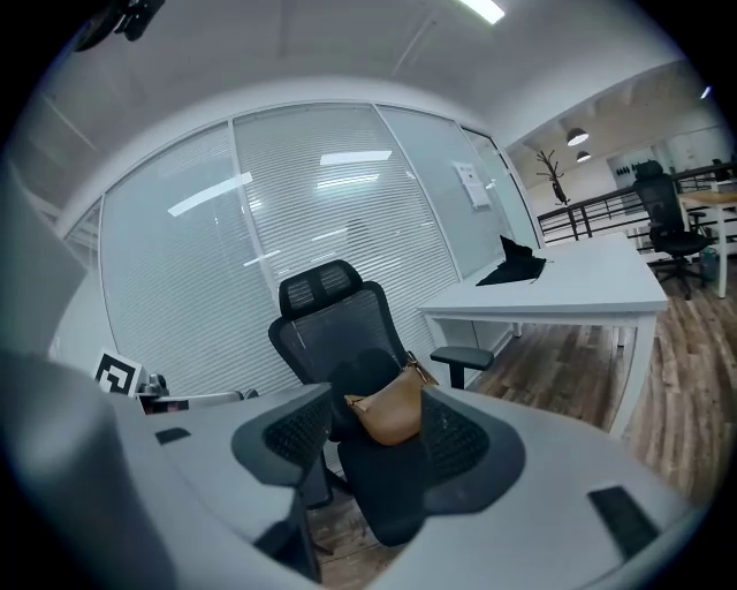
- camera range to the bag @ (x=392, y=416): 50.8 cm
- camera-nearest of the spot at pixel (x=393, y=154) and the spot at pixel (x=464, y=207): the spot at pixel (x=393, y=154)
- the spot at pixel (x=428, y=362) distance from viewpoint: 101.0 cm
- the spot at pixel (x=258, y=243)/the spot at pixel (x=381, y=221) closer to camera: the spot at pixel (x=258, y=243)
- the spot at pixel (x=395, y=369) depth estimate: 71.2 cm
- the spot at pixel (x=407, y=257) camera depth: 99.6 cm
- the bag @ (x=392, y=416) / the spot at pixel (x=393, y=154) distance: 148.4 cm
